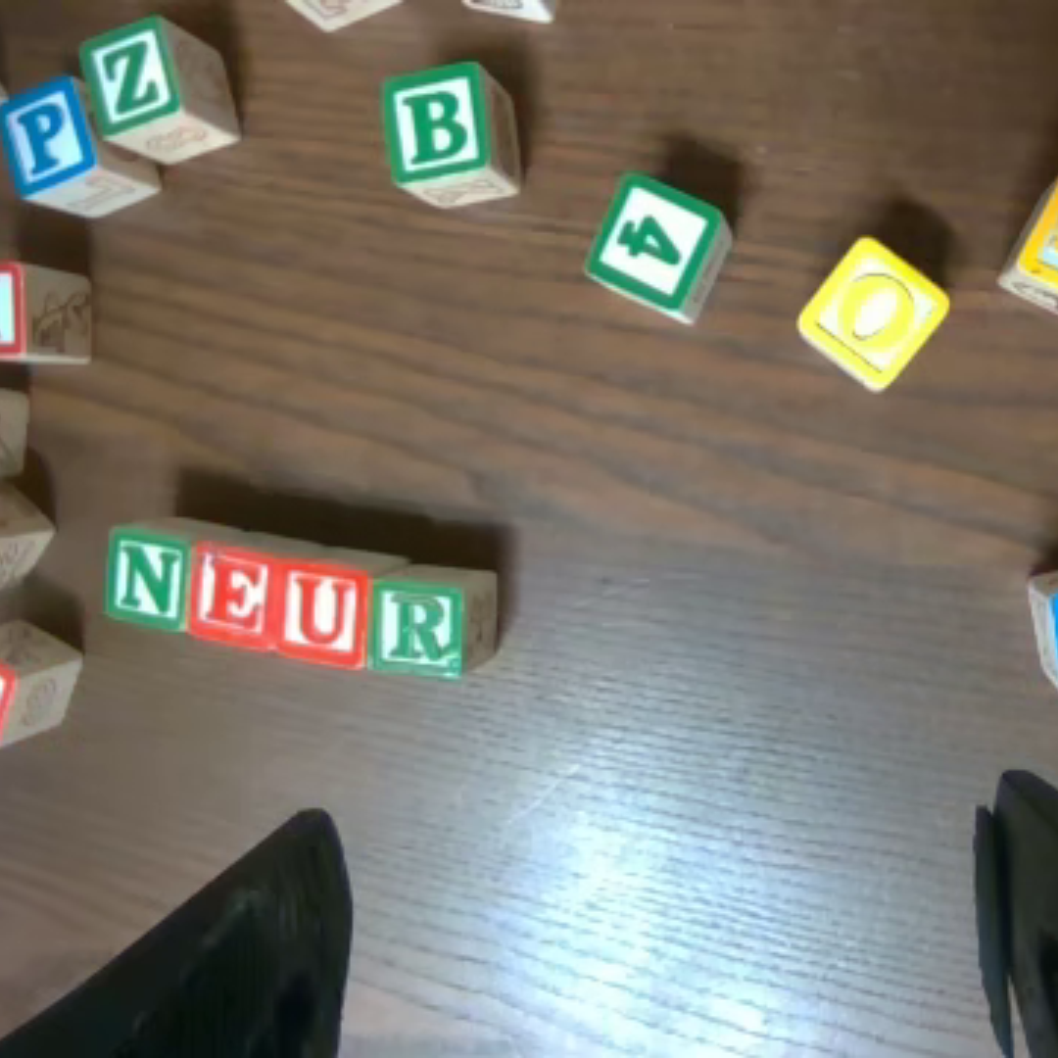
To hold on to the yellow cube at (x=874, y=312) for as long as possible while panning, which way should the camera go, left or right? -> right
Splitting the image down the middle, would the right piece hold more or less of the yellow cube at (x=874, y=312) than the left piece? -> more
